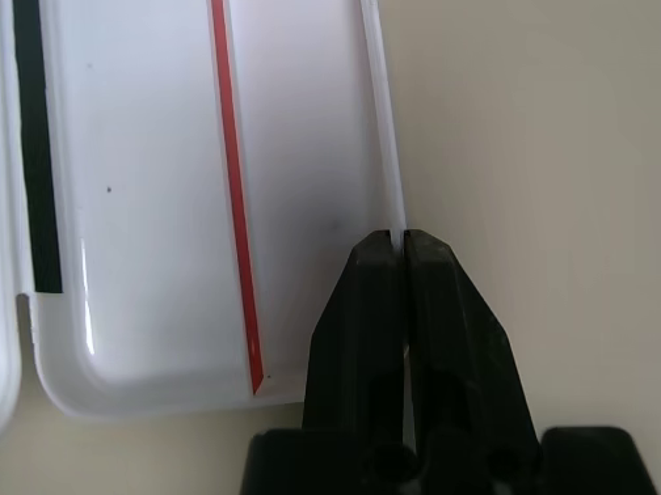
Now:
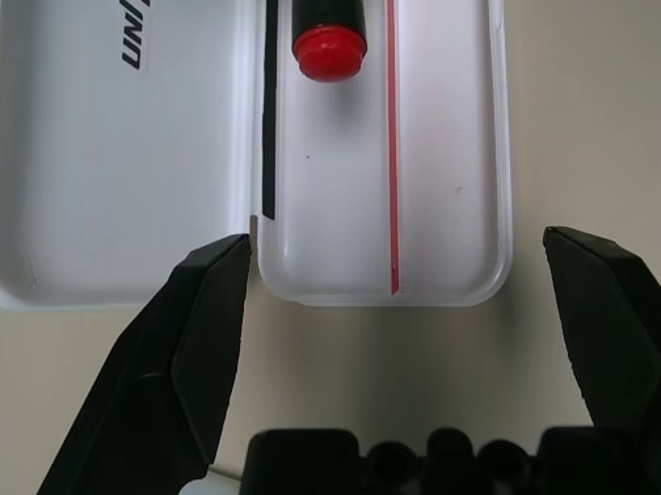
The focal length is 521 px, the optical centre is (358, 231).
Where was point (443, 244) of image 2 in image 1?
hidden
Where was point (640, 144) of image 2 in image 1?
out of view
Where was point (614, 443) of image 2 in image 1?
on the gripper
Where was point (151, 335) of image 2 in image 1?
on the gripper
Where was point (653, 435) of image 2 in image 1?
on the gripper
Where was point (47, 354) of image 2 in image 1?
out of view
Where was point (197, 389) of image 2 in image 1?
on the gripper
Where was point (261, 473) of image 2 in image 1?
on the gripper
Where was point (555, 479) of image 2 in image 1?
on the gripper
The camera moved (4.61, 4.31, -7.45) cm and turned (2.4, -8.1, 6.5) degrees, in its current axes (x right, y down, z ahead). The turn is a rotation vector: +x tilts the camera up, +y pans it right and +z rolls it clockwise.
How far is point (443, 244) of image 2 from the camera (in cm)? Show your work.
In image 1: hidden, so can't triangulate
Depth ~ 17.7 cm
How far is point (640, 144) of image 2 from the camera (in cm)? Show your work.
In image 1: out of view, so can't triangulate
Depth ~ 16.6 cm
